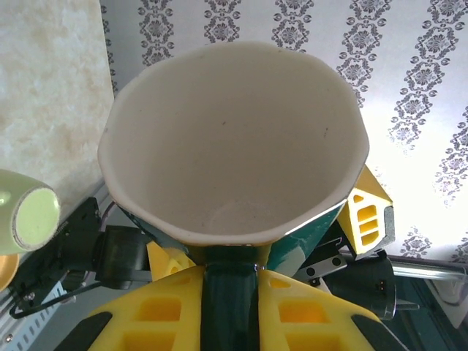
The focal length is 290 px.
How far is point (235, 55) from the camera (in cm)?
11.7
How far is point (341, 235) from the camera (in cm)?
20.9
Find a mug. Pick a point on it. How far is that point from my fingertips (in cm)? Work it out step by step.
Where the fingertips would meet: pixel (231, 282), depth ≈ 9.4 cm
Mug: pixel (232, 151), depth ≈ 14.6 cm
Forward = object depth - fingertip depth = 14.6 - 9.4 = 5.2 cm
Right of the fingertips ≈ 0.1 cm
Down from the fingertips ≈ -4.7 cm
Straight-line distance = √(forward² + right² + down²) = √(5.2² + 0.1² + (-4.7)²) = 7.0 cm
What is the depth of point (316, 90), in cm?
10.8
